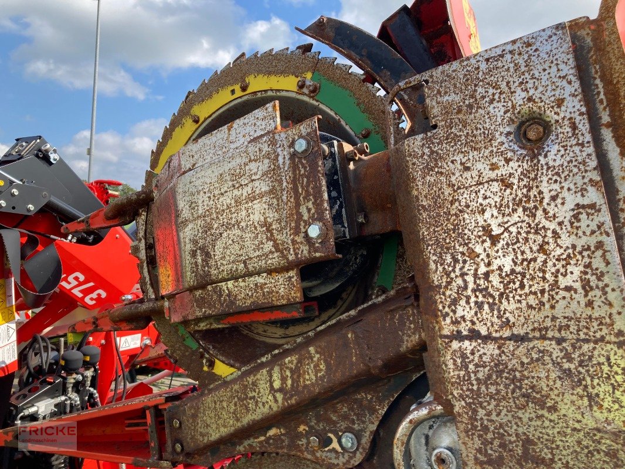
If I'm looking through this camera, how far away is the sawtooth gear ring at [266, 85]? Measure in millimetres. 1576
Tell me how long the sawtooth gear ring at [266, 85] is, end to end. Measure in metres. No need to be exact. 0.67
